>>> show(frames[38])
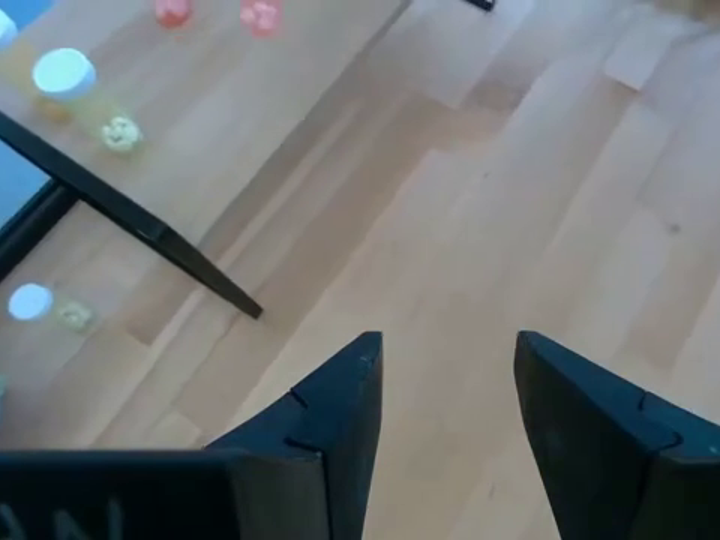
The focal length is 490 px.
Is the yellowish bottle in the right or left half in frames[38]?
Left

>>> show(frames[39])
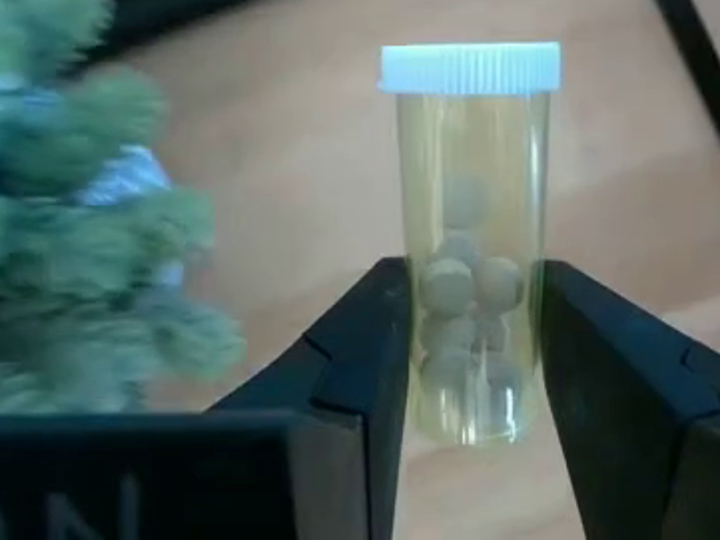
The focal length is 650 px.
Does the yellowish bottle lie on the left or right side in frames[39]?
Right

